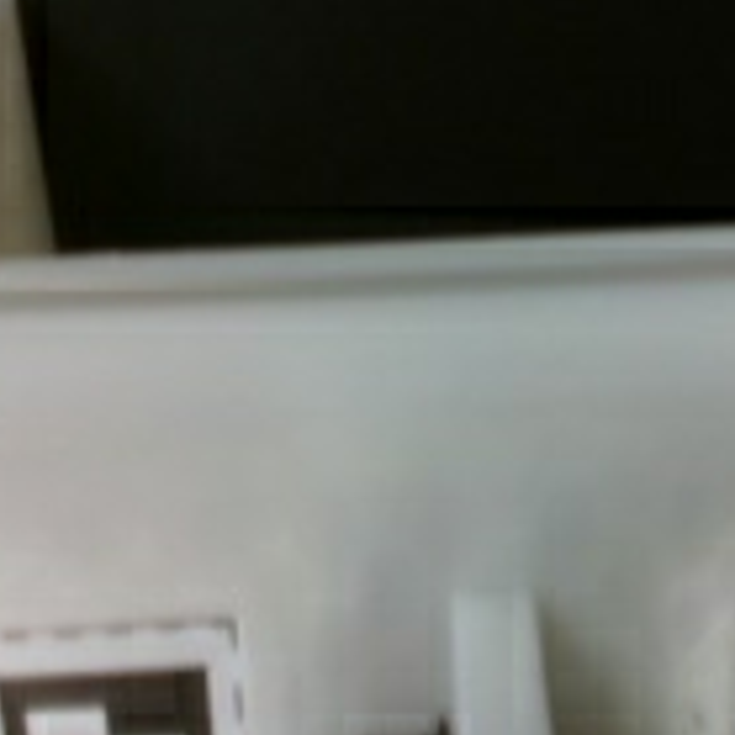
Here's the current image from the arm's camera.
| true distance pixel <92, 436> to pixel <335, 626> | 32 mm. |
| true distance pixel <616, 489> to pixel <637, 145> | 37 mm. |
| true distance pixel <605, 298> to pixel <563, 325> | 5 mm. |
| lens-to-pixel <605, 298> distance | 96 mm. |
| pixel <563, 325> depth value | 96 mm. |
